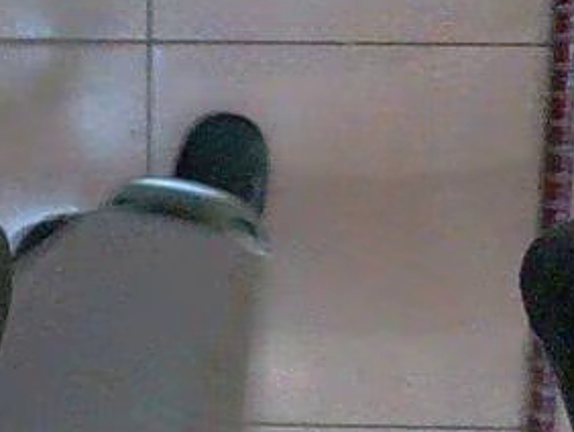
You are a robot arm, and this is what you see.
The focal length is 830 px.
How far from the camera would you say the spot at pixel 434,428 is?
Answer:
around 67.2 cm
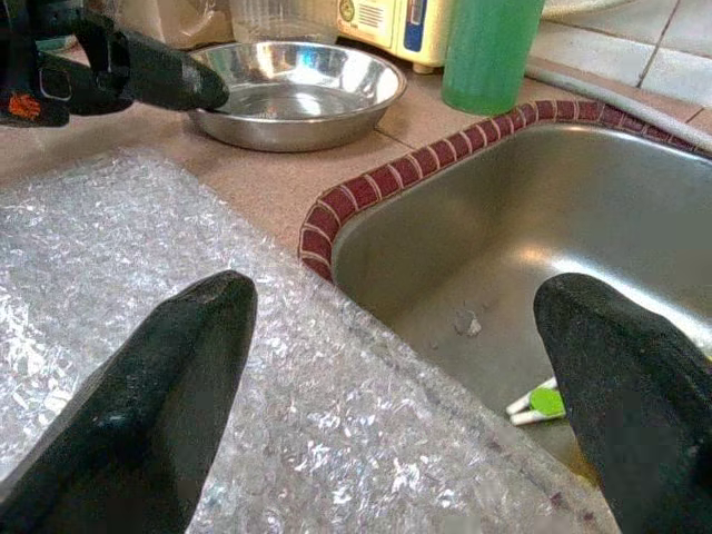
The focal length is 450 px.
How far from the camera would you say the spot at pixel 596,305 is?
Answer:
around 8.2 cm
